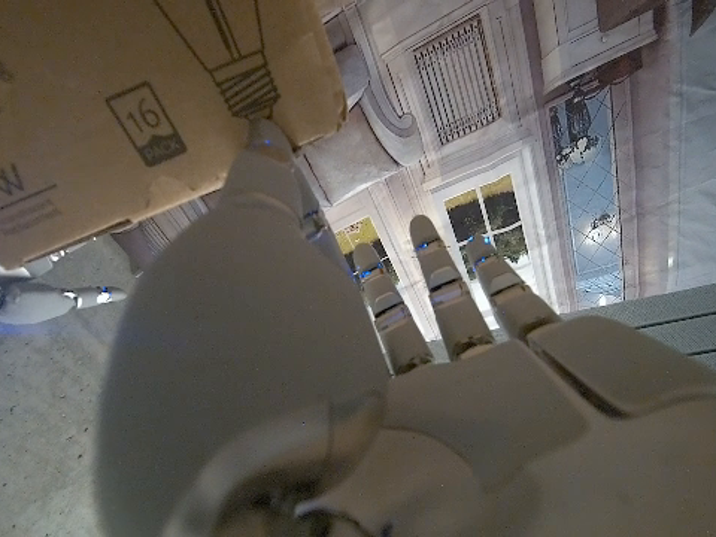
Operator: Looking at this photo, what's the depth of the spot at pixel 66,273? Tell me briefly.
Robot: I'd estimate 90.5 cm.
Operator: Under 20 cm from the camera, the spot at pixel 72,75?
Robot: yes
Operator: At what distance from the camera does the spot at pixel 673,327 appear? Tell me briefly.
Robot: Approximately 170.5 cm.
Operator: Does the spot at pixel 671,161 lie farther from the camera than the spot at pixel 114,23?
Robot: yes
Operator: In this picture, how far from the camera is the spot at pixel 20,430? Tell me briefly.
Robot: The camera is 72.4 cm from the spot at pixel 20,430.
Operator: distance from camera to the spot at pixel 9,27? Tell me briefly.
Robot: Close to 11.0 cm.
